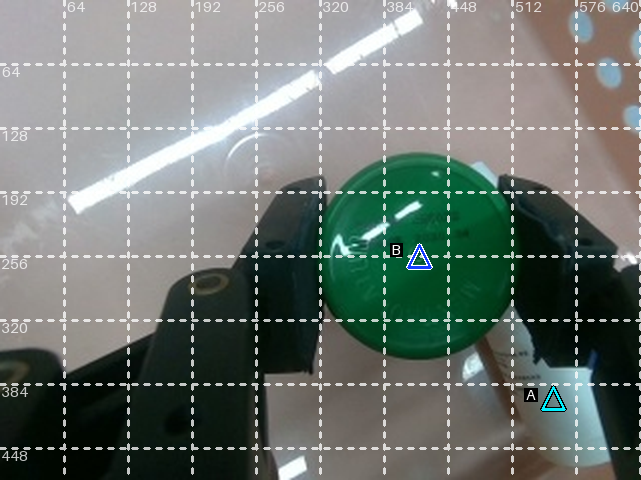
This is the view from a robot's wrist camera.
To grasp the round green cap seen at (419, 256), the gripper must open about 4 centimeters.
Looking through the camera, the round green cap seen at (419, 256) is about 9 centimeters away.
